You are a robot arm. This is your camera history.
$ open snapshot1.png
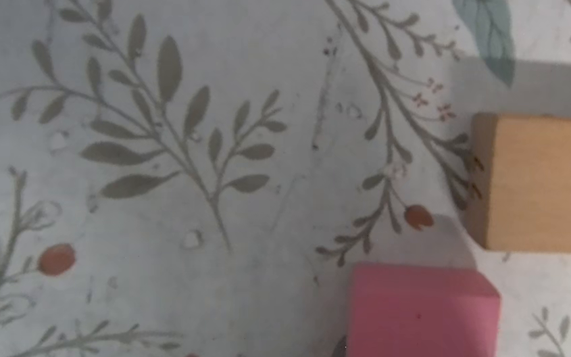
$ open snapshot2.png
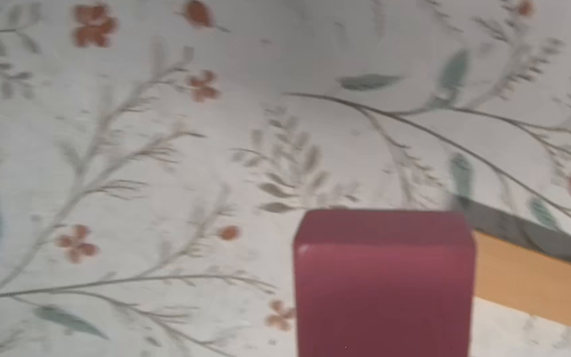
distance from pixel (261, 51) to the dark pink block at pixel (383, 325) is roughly 13.8 cm
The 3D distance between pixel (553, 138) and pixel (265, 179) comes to 12.5 cm.
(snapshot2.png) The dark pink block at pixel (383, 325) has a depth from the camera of 7.1 cm.
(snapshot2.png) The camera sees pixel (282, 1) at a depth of 18.6 cm.
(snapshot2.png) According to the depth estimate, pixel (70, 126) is 19.5 cm from the camera.
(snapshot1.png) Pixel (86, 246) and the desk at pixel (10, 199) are 1.7 cm apart.
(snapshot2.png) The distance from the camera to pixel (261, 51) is 18.8 cm.
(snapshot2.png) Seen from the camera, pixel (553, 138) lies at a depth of 18.0 cm.
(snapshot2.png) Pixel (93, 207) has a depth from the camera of 19.6 cm.
